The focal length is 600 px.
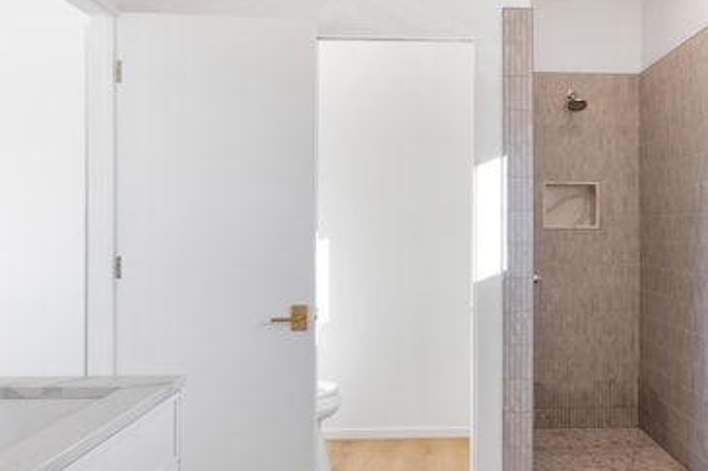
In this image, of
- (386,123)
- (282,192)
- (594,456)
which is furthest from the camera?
(386,123)

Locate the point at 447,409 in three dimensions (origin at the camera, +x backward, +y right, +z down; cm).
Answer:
(-347, 55, 102)

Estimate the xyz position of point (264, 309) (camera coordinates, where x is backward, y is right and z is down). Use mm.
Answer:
(-2341, -318, 276)

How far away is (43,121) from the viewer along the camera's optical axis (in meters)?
2.70

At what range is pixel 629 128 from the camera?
10.5 feet

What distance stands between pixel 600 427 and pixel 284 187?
7.43ft

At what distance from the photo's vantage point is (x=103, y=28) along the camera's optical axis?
237 centimetres

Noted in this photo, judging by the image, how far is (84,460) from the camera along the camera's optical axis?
1149mm

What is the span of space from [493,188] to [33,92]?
77.2 inches

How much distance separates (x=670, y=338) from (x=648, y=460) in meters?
0.61

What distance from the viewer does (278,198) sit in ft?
7.66

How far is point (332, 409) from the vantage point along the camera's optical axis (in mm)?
2953

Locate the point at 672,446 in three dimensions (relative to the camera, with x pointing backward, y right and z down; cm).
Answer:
(-279, 158, 106)

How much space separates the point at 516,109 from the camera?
2.34m

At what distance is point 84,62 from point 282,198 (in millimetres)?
946

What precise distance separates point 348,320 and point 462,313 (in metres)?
0.66

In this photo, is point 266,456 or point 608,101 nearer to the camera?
point 266,456

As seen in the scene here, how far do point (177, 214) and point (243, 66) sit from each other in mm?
600

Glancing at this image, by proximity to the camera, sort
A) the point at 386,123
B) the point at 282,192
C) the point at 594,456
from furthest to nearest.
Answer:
the point at 386,123 → the point at 594,456 → the point at 282,192

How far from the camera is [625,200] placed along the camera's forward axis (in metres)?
3.20

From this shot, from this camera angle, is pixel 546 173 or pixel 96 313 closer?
pixel 96 313

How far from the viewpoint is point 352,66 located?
11.3 ft
